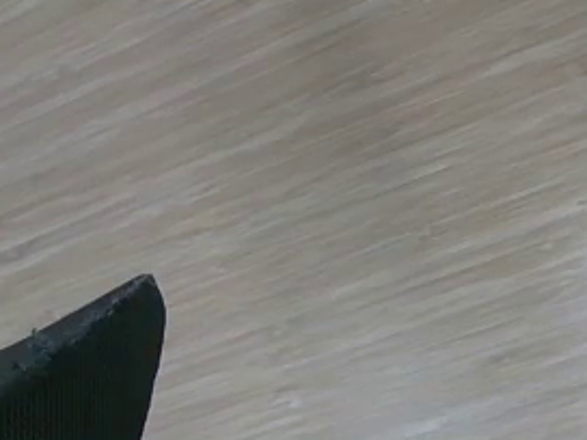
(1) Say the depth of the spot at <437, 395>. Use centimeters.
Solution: ~36.2 centimeters.
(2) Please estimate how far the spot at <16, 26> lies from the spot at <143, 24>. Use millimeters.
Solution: ~63 millimeters.
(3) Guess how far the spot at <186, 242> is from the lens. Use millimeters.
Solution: ~392 millimeters.
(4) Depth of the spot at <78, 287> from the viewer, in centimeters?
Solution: ~41.4 centimeters.
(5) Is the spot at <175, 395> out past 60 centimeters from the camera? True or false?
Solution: False.
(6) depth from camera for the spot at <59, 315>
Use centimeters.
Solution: ~42.0 centimeters.
